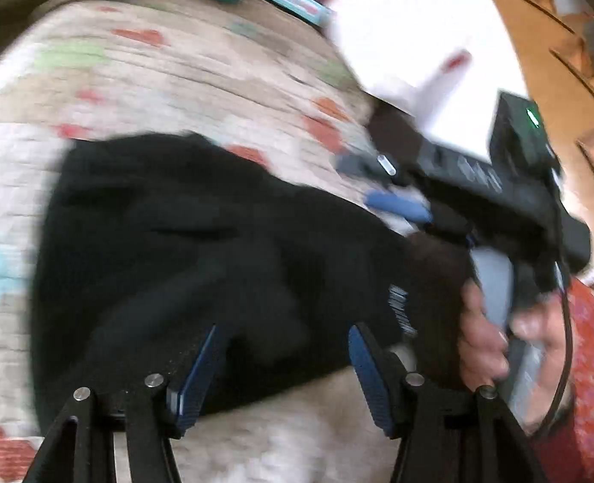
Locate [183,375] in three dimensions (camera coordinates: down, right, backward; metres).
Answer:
(0.043, -0.037, -0.072)

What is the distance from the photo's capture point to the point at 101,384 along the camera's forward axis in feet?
0.311

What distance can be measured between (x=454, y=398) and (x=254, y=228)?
0.178 meters

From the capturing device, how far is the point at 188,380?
0.070m

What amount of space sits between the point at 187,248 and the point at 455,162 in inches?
6.64

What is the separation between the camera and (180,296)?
0.491 feet

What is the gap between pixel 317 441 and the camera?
0.540 feet

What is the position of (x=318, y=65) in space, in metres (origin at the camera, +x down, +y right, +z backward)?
(-0.430, 0.056, -0.537)

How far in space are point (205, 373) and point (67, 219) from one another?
0.132m

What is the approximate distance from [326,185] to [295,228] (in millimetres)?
135

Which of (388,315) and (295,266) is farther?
(388,315)

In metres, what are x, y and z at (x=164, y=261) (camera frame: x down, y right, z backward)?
(0.012, -0.085, -0.154)

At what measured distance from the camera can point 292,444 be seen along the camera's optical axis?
153 millimetres

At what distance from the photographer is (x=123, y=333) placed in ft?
0.386

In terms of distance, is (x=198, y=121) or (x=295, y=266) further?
(x=198, y=121)

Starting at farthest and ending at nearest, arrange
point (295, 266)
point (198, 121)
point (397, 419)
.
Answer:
point (198, 121) > point (295, 266) > point (397, 419)

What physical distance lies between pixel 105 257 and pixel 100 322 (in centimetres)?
4.1

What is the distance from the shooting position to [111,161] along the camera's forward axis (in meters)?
0.138

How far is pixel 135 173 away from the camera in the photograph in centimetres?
14.7

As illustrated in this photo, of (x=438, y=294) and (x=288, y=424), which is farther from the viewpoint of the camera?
(x=438, y=294)

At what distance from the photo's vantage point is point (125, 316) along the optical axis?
123 mm

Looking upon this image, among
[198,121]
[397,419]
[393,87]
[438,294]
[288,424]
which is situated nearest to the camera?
[397,419]

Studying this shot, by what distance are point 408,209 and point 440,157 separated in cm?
10.3
